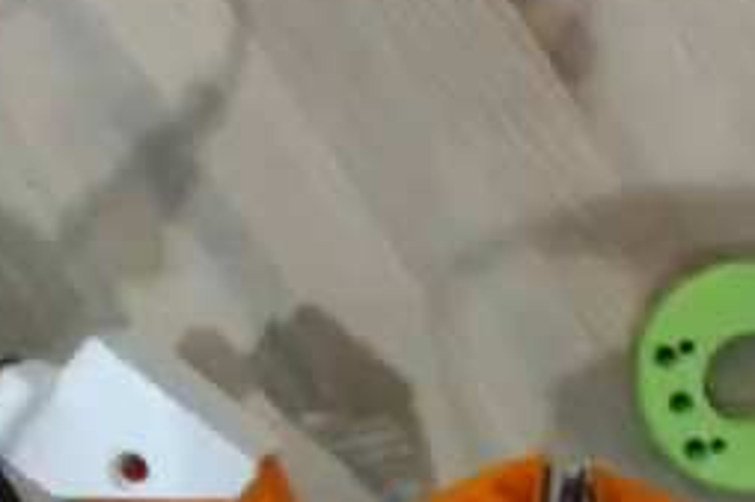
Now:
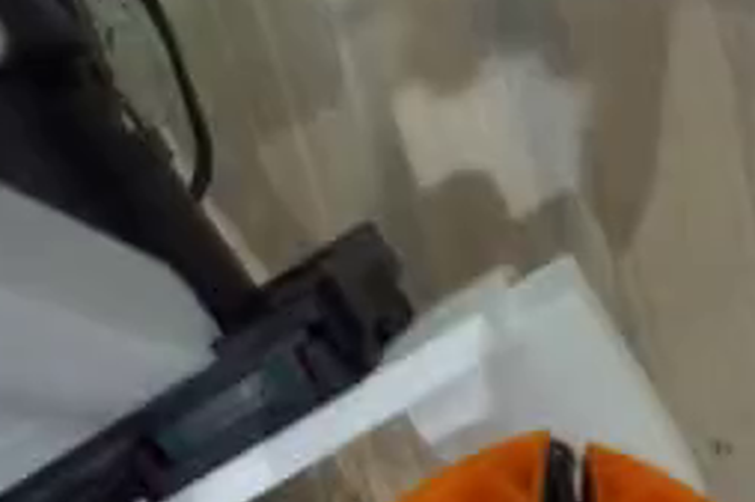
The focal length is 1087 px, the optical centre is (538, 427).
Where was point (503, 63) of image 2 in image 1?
[184, 238]
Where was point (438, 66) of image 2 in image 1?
[137, 257]
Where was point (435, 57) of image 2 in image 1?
[133, 251]
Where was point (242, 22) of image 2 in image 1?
out of view
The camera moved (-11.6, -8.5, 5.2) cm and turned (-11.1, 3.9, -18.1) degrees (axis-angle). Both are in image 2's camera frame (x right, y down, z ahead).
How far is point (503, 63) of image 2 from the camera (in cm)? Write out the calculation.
Match in image 1: (184, 238)
Lens distortion: small
With the camera's turn undone = (184, 238) rotated by (11.1, -3.9, 18.1) degrees = (194, -119)
Parallax in x = 194 - 503 = -309 px
Pixels from centre = 194 - 538 = -344 px
Depth = (focal length * move right - pixels from centre * move ahead) / parallax = (1087 * (-11.6) - (-344) * 5.2) / (-309) = (-12609.2 - (-1788.8)) / (-309) = -10820.4 / (-309) = 35.0 cm
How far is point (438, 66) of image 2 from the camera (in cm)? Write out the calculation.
Match in image 1: (137, 257)
Lens distortion: small
With the camera's turn undone = (137, 257) rotated by (11.1, -3.9, 18.1) degrees = (138, -116)
Parallax in x = 138 - 438 = -300 px
Pixels from centre = 138 - 538 = -400 px
Depth = (focal length * move right - pixels from centre * move ahead) / parallax = (1087 * (-11.6) - (-400) * 5.2) / (-300) = (-12609.2 - (-2080)) / (-300) = -10529.2 / (-300) = 35.1 cm
